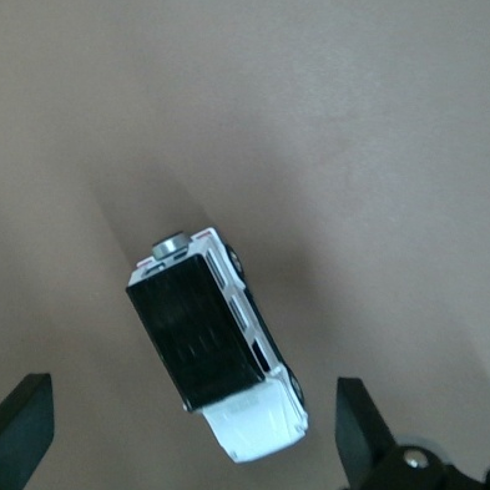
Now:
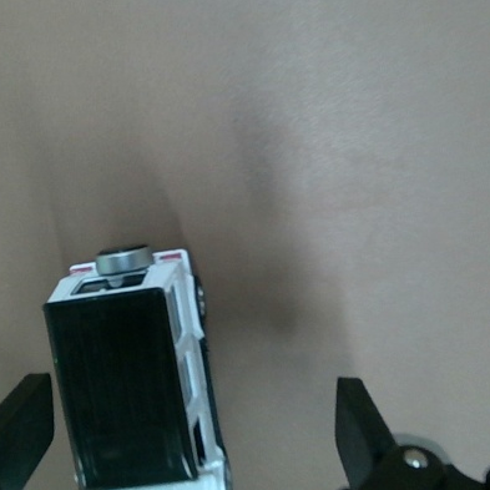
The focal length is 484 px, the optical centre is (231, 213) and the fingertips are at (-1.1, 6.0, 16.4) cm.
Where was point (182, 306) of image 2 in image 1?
[220, 265]
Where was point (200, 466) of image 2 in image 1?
[265, 372]
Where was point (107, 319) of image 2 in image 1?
[169, 285]
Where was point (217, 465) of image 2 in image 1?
[279, 371]
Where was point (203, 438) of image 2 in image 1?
[263, 353]
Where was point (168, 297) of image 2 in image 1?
[207, 259]
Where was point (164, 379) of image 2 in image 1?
[219, 314]
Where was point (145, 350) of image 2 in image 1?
[200, 295]
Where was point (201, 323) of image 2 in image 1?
[240, 277]
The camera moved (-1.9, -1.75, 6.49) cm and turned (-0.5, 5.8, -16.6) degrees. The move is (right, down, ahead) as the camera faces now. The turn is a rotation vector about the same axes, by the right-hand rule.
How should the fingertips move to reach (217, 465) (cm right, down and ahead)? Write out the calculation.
In image 1: (279, 371)
Lens distortion: small
Without the rotation = (279, 371) rotated by (0.5, -5.8, 16.6) degrees = (184, 366)
Shift in y = 366 - 465 = -99 px
Pixels from centre = 366 - 213 = 153 px
Depth = (focal length · move down - pixels from centre · move ahead) / shift = (484 · (-1.75) - 153 · 6.49) / (-99) = (-847 - 992.97) / (-99) = -1839.97 / (-99) = 18.6 cm
Right of the camera = (x - centre x) · depth / focal length = (217 - 231) · 18.6 / 484 = -0.5 cm
Down from the camera = (y - centre y) · depth / focal length = (465 - 213) · 18.6 / 484 = 9.7 cm
From the fingertips = (right, down, depth) - fingertips = (-0.5, 9.7, 18.6) - (-1.1, 6.0, 16.4) = (0.6, 3.7, 2.2) cm
Between the fingers? no
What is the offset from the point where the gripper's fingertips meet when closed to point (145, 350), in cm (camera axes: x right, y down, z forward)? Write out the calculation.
In image 1: (200, 295)
Lens distortion: small
Without the rotation = (200, 295) rotated by (0.5, -5.8, 16.6) degrees = (129, 272)
Shift in y = 272 - 350 = -78 px
Pixels from centre = 272 - 213 = 59 px
Depth = (focal length · move down - pixels from centre · move ahead) / shift = (484 · (-1.75) - 59 · 6.49) / (-78) = (-847 - 382.91) / (-78) = -1229.91 / (-78) = 15.8 cm
Right of the camera = (x - centre x) · depth / focal length = (145 - 231) · 15.8 / 484 = -2.8 cm
Down from the camera = (y - centre y) · depth / focal length = (350 - 213) · 15.8 / 484 = 4.5 cm
From the fingertips = (right, down, depth) - fingertips = (-2.8, 4.5, 15.8) - (-1.1, 6.0, 16.4) = (-1.7, -1.5, -0.6) cm
Between the fingers? maybe
